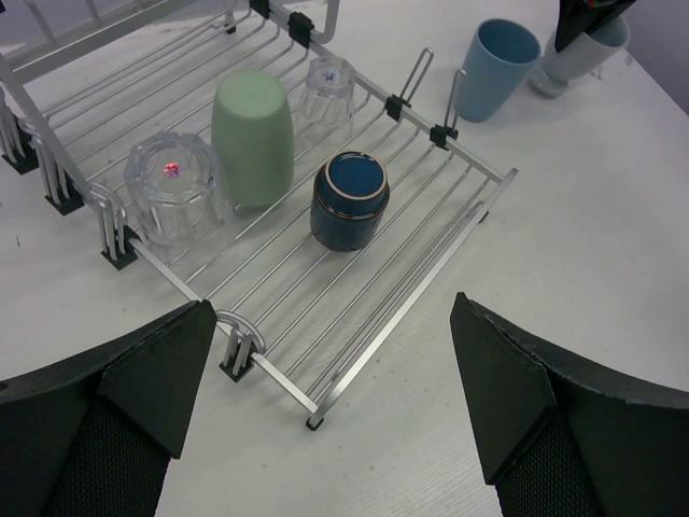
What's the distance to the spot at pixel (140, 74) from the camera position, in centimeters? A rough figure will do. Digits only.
50
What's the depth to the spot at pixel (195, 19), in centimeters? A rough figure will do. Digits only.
56
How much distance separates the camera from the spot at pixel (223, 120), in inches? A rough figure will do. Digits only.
13
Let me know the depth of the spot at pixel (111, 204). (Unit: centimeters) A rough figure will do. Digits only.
31
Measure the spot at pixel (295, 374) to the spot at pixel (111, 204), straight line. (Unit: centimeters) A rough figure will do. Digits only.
21
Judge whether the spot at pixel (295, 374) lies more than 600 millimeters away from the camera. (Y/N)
N
